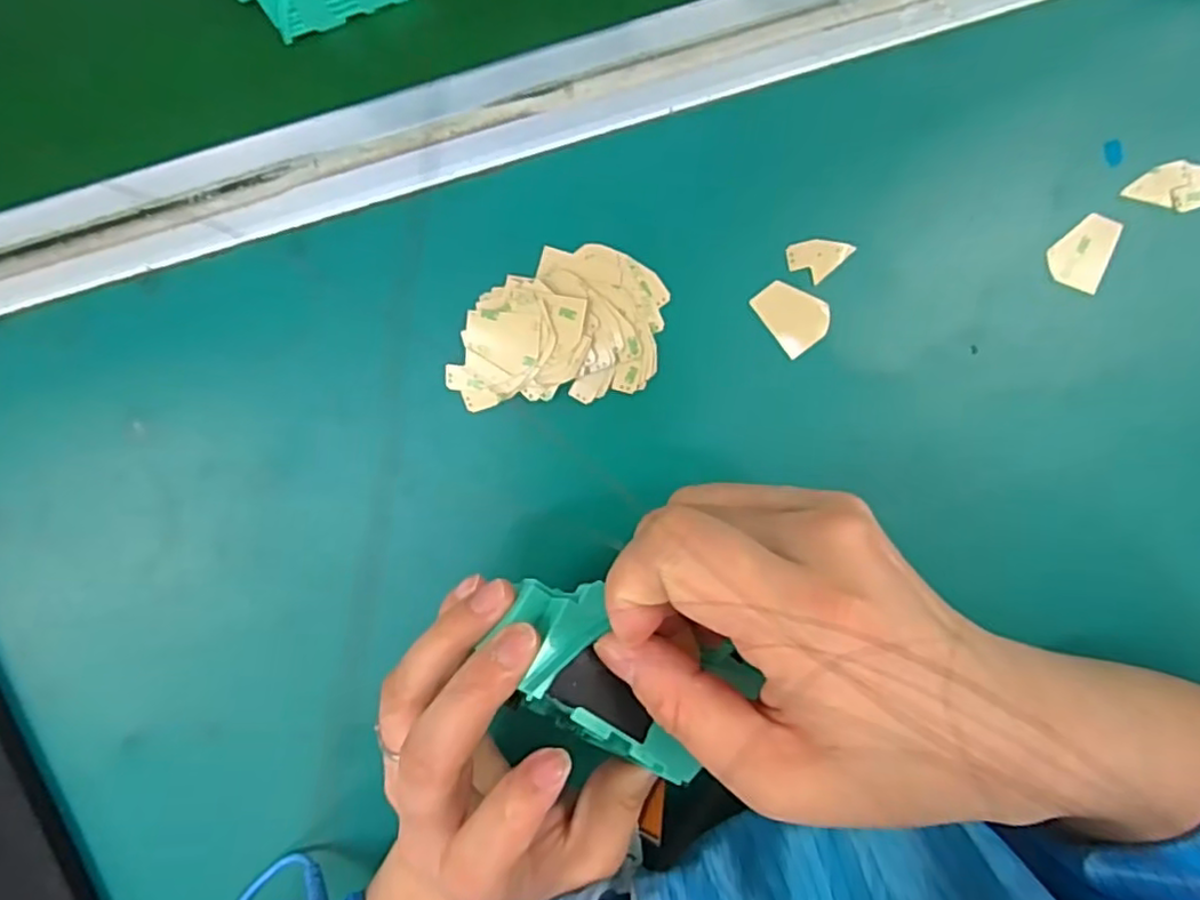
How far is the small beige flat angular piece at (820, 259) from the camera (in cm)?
28.8
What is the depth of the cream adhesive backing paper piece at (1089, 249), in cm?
28.9
